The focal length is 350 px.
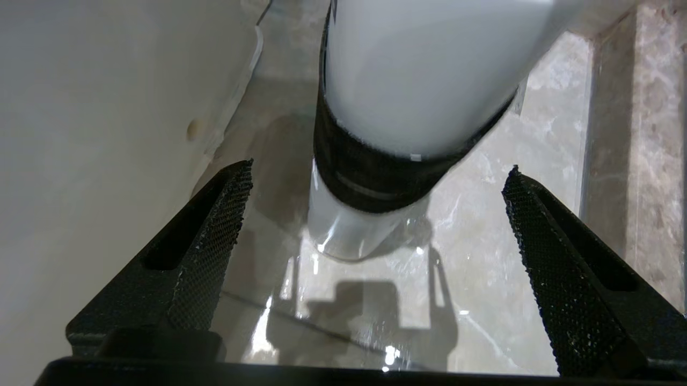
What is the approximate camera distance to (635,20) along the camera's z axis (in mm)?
303

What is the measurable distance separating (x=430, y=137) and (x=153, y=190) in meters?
0.195

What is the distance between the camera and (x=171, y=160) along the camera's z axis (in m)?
0.227

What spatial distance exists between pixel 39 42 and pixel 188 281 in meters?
0.114

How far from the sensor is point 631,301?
71 mm

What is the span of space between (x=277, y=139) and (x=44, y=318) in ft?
0.580

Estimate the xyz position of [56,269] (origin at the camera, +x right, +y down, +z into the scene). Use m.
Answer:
(-0.140, 0.038, 0.168)

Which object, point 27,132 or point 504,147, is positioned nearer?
point 27,132

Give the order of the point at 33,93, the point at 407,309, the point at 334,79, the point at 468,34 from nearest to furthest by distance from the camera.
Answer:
the point at 468,34 → the point at 334,79 → the point at 33,93 → the point at 407,309

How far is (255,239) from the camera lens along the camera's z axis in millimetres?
245

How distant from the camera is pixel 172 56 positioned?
7.77 inches

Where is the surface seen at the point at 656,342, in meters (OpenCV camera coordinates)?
(0.059, 0.028, 0.063)

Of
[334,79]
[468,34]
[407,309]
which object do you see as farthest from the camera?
[407,309]

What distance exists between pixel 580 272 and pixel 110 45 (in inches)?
7.69

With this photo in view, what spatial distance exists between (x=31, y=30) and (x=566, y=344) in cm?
19.0

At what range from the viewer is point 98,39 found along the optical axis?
0.481 ft

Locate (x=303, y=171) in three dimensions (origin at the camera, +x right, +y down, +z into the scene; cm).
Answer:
(-3.0, -1.7, 26.6)

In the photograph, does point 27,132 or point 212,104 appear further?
point 212,104

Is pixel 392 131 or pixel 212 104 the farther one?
pixel 212 104

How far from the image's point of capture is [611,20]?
0.329 meters

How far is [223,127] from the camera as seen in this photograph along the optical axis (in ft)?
0.903

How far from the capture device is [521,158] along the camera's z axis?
294mm

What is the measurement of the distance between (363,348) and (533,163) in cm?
20.9
